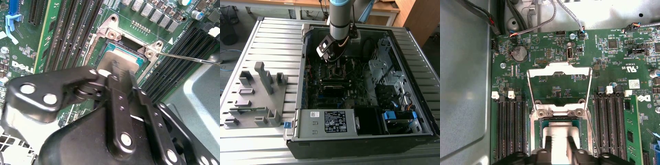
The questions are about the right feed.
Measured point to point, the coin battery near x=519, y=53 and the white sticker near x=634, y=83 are 15.2 cm apart.
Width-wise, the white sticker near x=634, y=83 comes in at 1.3 cm.
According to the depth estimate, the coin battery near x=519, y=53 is 17.8 cm from the camera.
